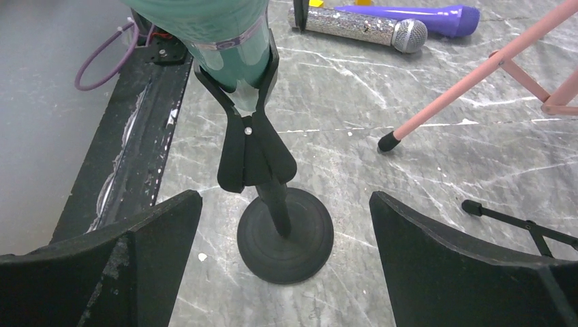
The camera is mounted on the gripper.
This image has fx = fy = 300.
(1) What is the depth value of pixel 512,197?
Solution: 34.5cm.
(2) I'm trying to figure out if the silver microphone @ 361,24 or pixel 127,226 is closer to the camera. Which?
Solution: Pixel 127,226 is nearer the lens.
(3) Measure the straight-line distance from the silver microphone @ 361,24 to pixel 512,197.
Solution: It's about 32.9cm.
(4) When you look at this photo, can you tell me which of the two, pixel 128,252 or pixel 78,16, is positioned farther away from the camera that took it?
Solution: Farther: pixel 78,16
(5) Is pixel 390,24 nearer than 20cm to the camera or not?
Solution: no
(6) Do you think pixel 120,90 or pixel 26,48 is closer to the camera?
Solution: That would be pixel 120,90.
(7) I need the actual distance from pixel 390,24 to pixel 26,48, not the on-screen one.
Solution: ~67.4cm
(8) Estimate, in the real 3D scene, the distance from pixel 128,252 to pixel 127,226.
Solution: My estimate is 1.1cm.
